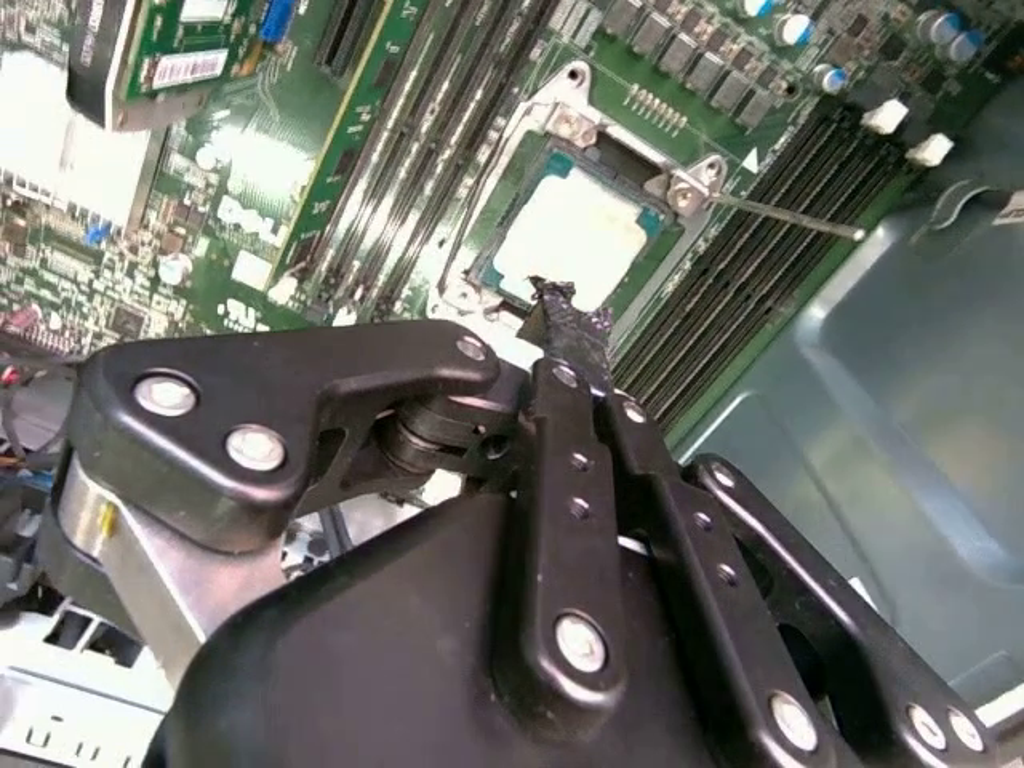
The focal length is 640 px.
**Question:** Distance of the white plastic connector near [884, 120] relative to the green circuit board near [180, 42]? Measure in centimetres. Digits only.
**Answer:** 19.4

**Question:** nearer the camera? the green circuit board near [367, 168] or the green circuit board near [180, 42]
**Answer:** green circuit board near [180, 42]

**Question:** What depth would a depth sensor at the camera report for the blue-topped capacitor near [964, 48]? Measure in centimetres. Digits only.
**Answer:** 19.0

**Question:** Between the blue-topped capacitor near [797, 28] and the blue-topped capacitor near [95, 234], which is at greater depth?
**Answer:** blue-topped capacitor near [95, 234]

